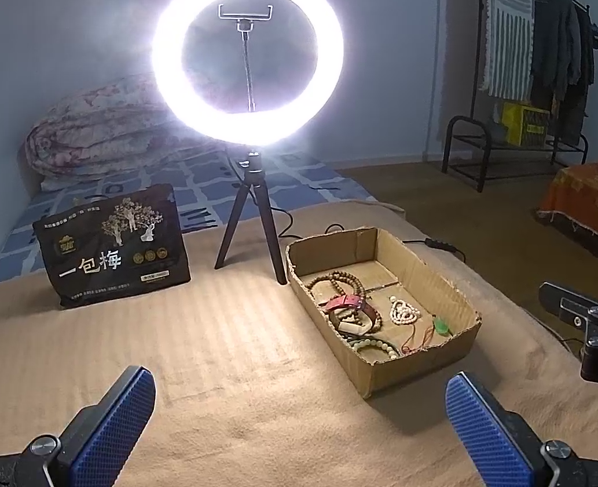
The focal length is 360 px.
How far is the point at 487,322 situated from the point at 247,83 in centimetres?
48.9

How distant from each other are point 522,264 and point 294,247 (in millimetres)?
1130

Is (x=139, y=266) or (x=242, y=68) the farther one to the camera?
(x=139, y=266)

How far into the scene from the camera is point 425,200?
174.6 cm

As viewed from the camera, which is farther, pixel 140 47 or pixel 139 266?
pixel 140 47

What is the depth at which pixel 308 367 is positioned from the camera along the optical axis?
1.342ft

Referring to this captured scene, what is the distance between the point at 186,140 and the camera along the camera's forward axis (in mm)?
1195

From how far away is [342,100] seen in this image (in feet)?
6.30

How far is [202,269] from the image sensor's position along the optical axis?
595mm

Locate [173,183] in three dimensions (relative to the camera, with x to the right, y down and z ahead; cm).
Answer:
(-37.3, -18.4, 101.8)

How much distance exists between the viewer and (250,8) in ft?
1.31

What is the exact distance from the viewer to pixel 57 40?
108.4 cm

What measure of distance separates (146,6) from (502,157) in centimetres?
247.5

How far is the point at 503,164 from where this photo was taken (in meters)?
2.27

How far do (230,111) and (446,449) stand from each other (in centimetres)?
50.3

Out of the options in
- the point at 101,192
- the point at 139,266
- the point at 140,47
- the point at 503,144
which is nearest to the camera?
the point at 139,266

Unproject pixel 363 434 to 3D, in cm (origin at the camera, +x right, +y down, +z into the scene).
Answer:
(6.7, 19.6, 32.8)
